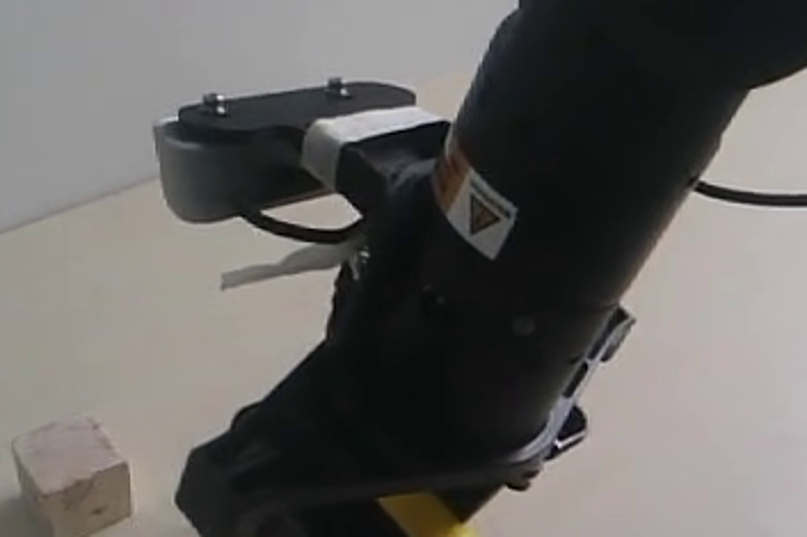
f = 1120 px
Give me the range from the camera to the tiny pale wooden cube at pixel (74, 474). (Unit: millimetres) Approx. 507 millimetres
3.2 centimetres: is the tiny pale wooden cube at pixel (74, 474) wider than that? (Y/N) Y
